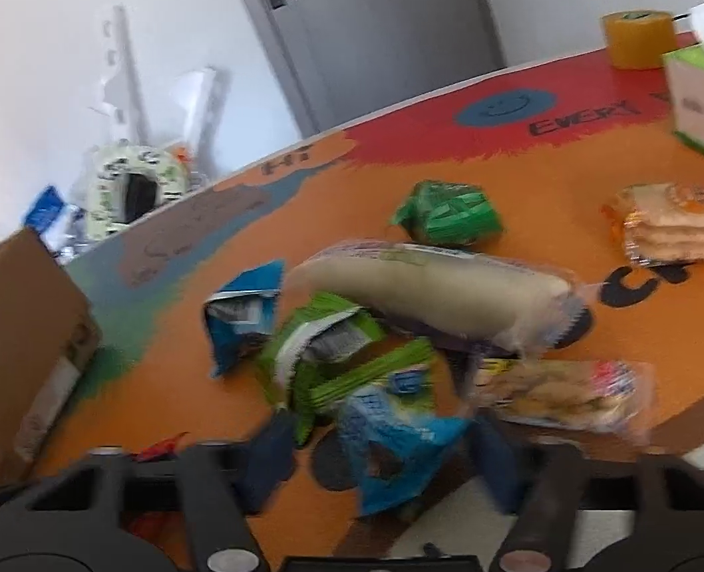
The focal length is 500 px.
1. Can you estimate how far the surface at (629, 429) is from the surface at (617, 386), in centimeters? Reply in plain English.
Going straight from the surface at (617, 386) to the surface at (629, 429) covers 1.5 centimeters.
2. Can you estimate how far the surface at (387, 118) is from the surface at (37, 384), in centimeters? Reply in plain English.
Going straight from the surface at (37, 384) to the surface at (387, 118) covers 40.5 centimeters.
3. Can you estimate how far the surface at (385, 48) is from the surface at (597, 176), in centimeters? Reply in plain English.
Going straight from the surface at (597, 176) to the surface at (385, 48) covers 172.0 centimeters.
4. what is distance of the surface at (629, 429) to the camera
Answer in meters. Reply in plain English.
The camera sees the surface at (629, 429) at a depth of 0.137 meters.
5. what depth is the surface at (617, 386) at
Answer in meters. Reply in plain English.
The surface at (617, 386) is at a depth of 0.142 meters.
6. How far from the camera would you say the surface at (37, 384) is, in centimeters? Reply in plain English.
Along the camera's viewing axis, the surface at (37, 384) is 25.3 centimeters out.
